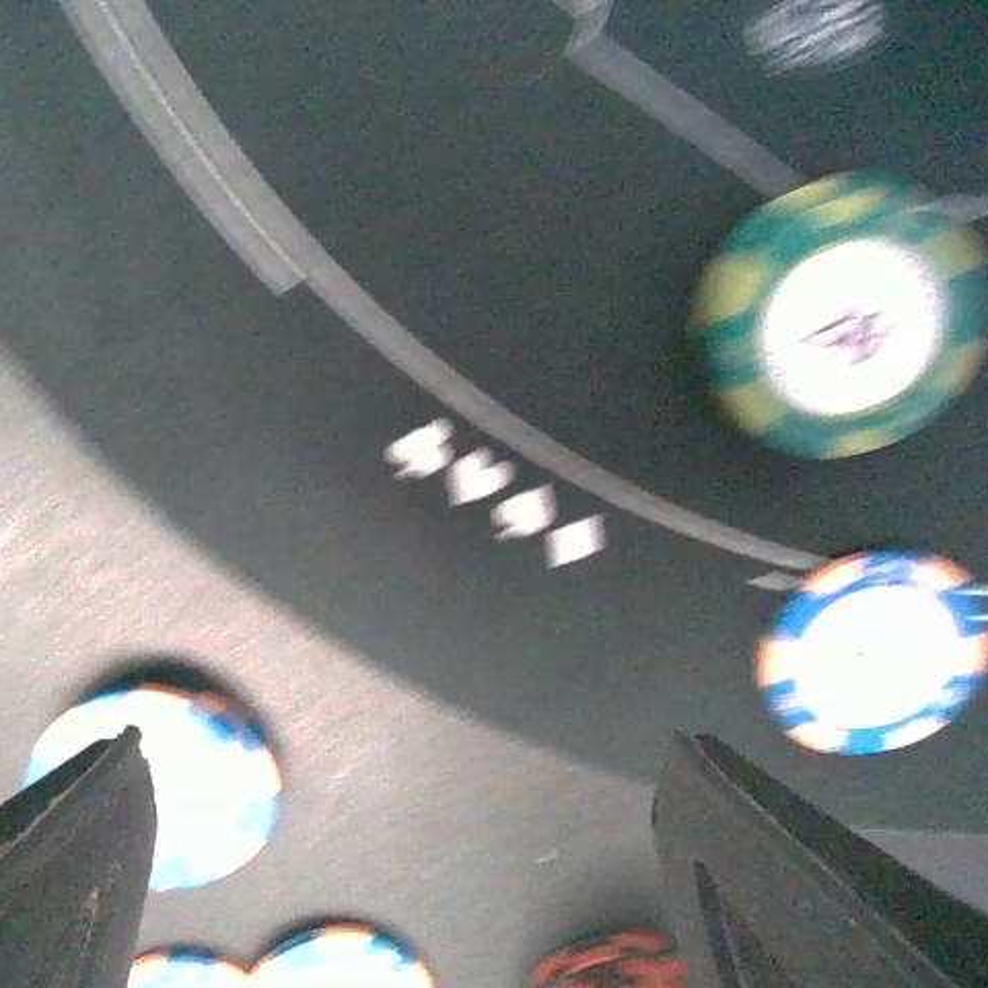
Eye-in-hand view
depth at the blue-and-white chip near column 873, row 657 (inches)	5.9
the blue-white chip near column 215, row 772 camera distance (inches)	6.0
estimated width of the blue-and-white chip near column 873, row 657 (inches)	1.7
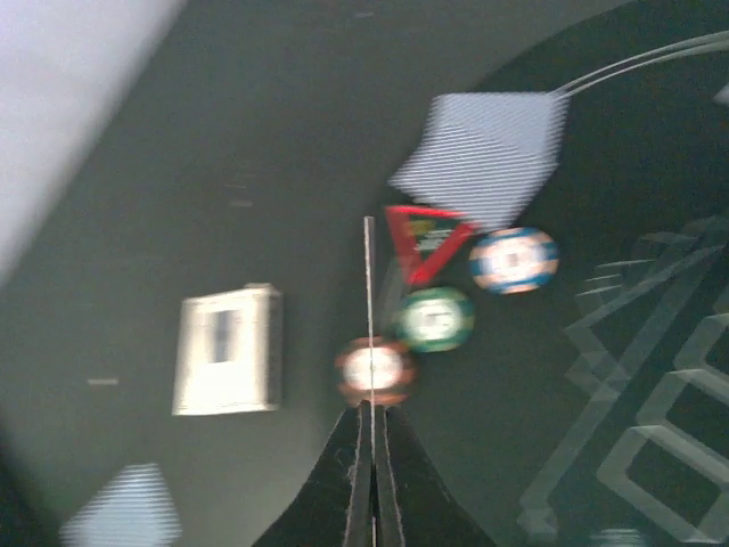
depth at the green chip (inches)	11.1
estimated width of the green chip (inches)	1.9
